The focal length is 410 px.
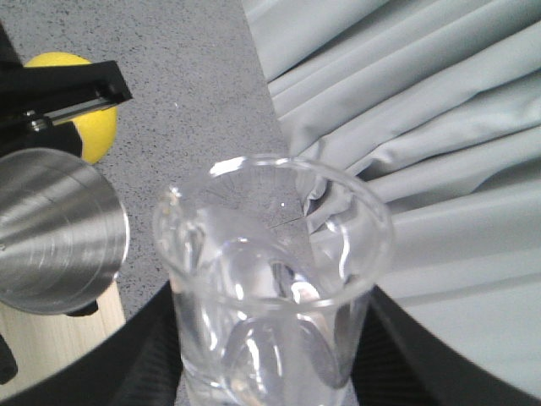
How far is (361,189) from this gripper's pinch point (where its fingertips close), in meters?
0.041

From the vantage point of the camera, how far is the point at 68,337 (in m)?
0.269

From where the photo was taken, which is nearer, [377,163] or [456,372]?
[456,372]

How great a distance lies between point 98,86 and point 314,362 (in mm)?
153

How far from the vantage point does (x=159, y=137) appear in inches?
15.98

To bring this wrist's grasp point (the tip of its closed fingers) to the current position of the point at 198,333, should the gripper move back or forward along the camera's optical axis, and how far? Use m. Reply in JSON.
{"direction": "back", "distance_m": 0.026}

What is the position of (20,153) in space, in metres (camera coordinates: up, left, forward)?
(0.011, 0.069, 0.113)

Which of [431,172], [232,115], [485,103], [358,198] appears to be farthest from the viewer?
[232,115]

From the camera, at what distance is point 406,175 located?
492 millimetres

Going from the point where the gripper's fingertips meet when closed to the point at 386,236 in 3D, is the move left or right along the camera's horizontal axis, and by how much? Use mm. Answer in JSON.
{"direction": "right", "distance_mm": 33}

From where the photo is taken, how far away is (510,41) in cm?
42.0

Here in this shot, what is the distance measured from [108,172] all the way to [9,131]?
213 millimetres

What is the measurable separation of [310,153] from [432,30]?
21.4cm

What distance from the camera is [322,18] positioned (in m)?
0.544

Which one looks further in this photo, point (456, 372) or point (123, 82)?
point (123, 82)

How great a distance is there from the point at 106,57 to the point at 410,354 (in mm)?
386

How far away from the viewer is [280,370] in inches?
3.27

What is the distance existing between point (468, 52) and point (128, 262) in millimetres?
409

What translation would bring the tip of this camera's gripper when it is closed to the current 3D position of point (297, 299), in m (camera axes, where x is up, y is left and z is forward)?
(-0.001, -0.007, 0.011)

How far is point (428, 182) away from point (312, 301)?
1.423ft

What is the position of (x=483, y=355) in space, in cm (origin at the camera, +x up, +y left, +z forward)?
(-19.0, -24.7, 49.3)

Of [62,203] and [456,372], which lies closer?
[456,372]

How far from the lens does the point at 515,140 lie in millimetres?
426

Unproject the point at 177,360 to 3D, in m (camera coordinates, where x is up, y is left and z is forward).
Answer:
(-0.039, 0.023, 0.097)

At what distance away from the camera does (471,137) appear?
1.459 ft

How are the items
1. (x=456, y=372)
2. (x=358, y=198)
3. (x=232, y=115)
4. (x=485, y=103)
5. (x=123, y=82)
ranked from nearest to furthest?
(x=456, y=372) → (x=358, y=198) → (x=123, y=82) → (x=485, y=103) → (x=232, y=115)

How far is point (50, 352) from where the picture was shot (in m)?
0.258
